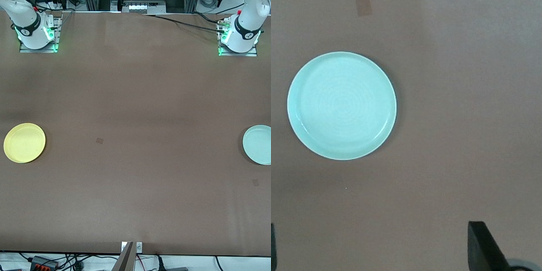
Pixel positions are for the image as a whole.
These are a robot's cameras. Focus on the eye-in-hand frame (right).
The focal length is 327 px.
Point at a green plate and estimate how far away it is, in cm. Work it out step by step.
Position in the image: (341, 106)
Edges: (303, 67), (381, 145)
Size in the image = √((381 − 303)² + (145 − 67)²) = 110 px
Real size ≈ 18.7 cm
Depth = focal length × real size ÷ size in the image = 327 × 18.7 ÷ 110 = 55.6 cm
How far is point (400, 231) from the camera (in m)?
0.595
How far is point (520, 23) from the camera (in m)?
0.544
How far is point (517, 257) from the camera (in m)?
0.599
